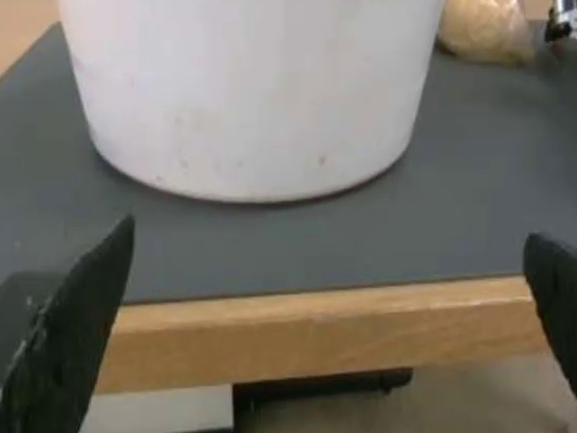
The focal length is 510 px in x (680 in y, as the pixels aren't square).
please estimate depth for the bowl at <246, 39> 196 millimetres or so.
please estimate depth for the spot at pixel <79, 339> 97 millimetres or so.
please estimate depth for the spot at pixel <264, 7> 190 millimetres or so.
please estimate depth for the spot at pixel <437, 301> 201 millimetres or so.
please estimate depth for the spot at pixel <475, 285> 208 millimetres or so.
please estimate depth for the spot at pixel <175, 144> 222 millimetres or so.
